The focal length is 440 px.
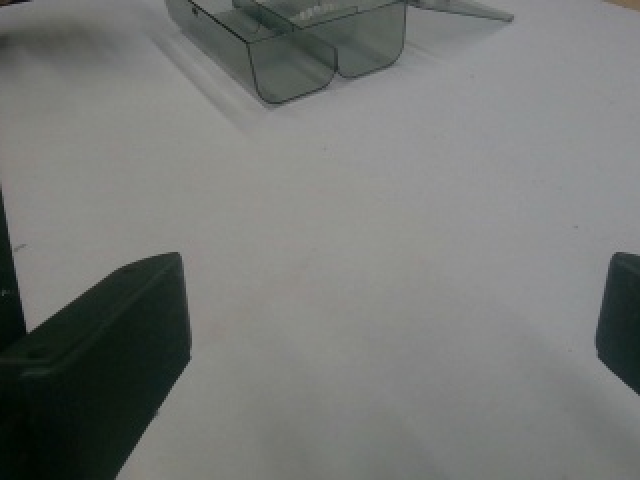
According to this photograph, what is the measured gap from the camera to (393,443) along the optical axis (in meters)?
0.14

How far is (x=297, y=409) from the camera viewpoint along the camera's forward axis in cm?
14.8

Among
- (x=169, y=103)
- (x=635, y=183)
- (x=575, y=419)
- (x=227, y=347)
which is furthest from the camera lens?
(x=169, y=103)

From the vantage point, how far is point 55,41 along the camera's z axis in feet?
1.33

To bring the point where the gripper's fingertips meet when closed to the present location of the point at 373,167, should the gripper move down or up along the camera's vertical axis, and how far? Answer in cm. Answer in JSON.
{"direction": "up", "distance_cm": 4.7}

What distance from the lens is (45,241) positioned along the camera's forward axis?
0.22 metres

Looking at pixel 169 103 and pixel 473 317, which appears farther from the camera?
pixel 169 103

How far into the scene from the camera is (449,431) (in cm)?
13.8

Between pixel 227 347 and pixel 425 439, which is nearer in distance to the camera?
pixel 425 439

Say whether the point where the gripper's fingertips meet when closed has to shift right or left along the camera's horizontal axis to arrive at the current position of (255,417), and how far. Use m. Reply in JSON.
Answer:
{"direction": "left", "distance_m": 0.037}

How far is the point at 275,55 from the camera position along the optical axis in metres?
0.27

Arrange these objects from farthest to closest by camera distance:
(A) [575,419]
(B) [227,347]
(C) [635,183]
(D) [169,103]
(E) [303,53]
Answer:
(D) [169,103]
(E) [303,53]
(C) [635,183]
(B) [227,347]
(A) [575,419]

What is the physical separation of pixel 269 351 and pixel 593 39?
362 mm

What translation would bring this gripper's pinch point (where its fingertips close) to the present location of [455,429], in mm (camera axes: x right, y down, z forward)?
(28, 55, 27)

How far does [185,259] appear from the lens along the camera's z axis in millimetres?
201

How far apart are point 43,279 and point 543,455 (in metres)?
0.21

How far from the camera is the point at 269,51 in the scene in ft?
0.89

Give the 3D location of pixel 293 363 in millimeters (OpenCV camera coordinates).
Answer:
(-10, 45, 161)

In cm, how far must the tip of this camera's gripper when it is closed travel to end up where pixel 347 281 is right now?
7.5

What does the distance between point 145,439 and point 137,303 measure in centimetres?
9.6

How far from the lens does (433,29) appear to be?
14.80 inches

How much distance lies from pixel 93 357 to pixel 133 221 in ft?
0.57

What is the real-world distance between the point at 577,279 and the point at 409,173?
99 mm

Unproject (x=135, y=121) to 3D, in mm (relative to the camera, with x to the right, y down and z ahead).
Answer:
(-122, -79, 295)

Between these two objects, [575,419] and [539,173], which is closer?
[575,419]

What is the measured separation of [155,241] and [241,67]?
144 millimetres

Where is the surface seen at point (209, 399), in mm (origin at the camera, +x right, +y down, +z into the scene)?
(-38, 55, 154)
